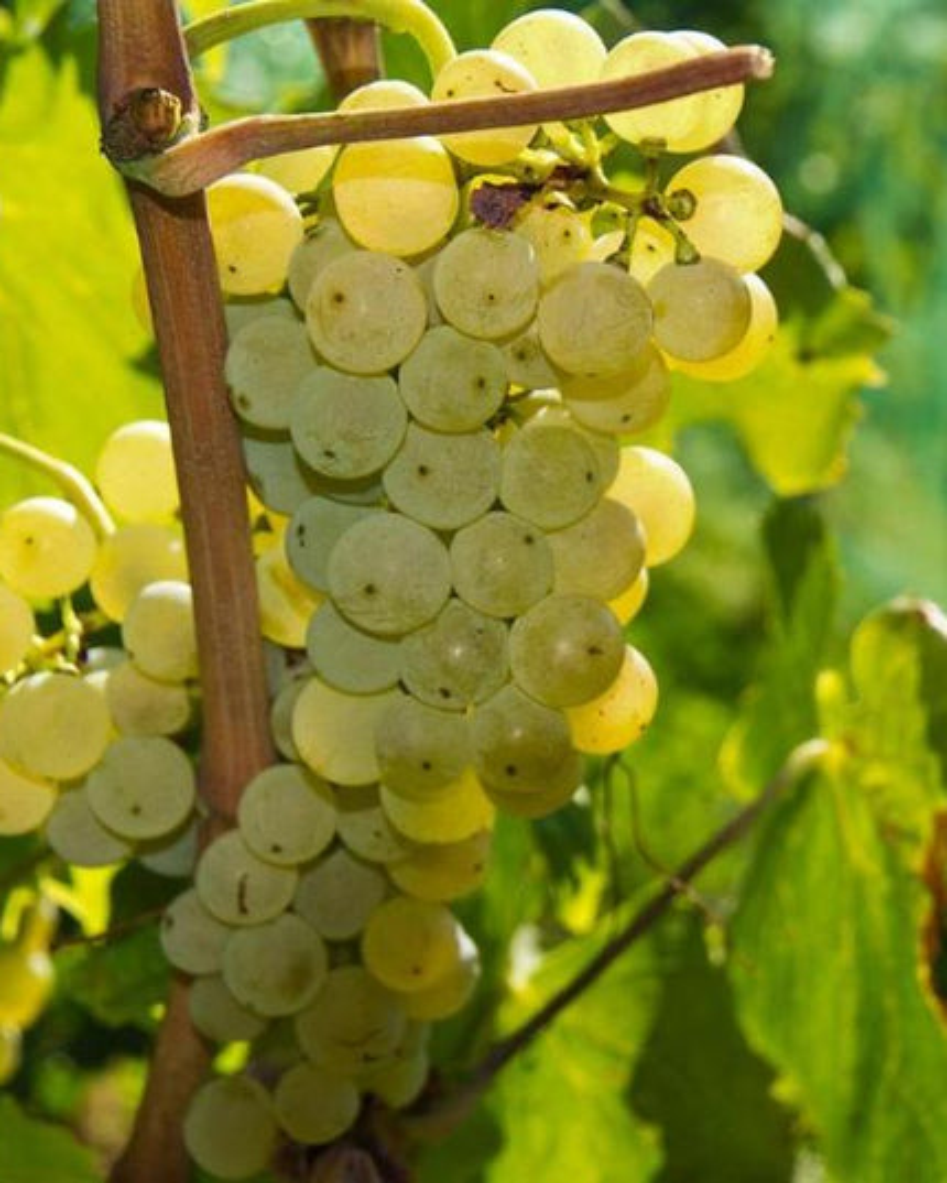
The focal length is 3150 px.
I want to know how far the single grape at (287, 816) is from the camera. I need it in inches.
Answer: It's 16.2 inches away.
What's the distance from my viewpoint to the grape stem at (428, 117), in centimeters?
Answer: About 34.3 centimeters.
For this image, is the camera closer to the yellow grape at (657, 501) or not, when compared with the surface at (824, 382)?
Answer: Yep
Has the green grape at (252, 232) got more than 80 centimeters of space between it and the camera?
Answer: Nope
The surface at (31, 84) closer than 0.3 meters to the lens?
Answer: Nope
